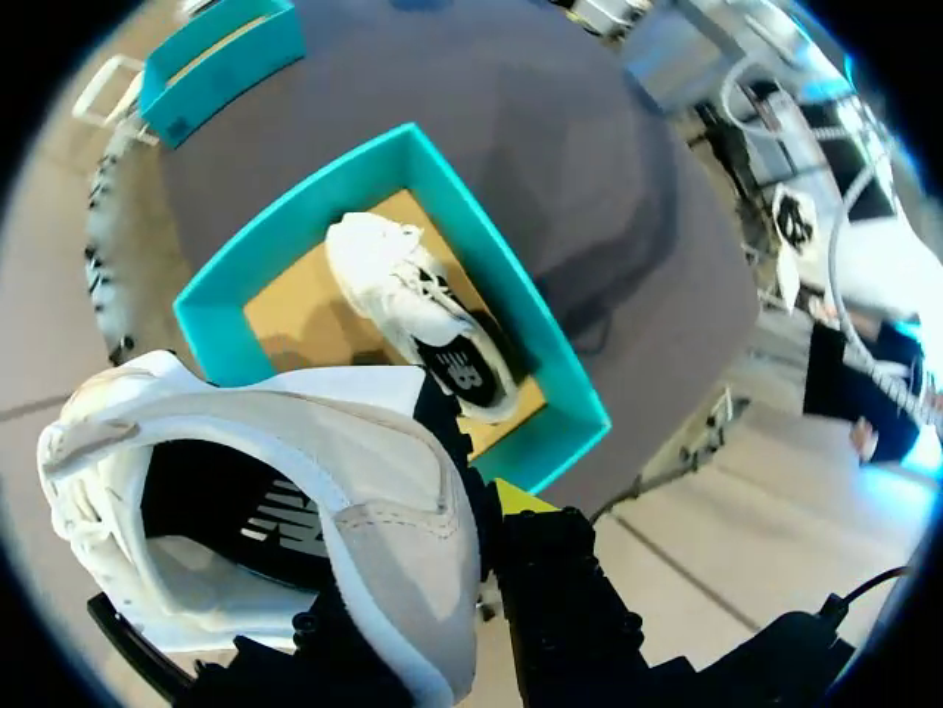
What sign is the shoebox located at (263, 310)'s horizontal offset from centre if leftward counts as positive, negative or positive?
Answer: positive
A card covers exactly one half of the image, right or left. Which half must it be if the shoebox is hidden?
Answer: left
